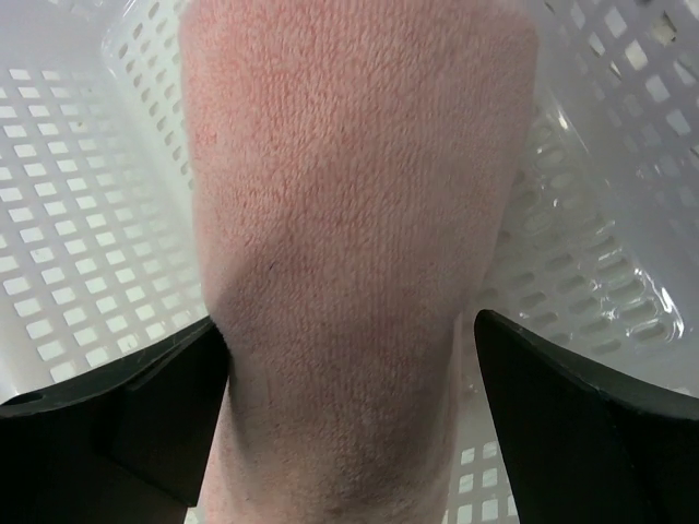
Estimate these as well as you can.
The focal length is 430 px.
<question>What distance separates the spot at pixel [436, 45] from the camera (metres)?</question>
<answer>0.088 m</answer>
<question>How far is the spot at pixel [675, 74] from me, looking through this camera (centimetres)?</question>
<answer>12.9 cm</answer>
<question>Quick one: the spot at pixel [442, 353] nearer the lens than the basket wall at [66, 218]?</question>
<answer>yes</answer>
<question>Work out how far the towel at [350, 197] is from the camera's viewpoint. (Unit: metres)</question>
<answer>0.094 m</answer>
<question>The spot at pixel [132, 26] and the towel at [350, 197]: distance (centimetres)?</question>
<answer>21.6 cm</answer>
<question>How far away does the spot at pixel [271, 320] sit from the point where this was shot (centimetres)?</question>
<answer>10.4 cm</answer>
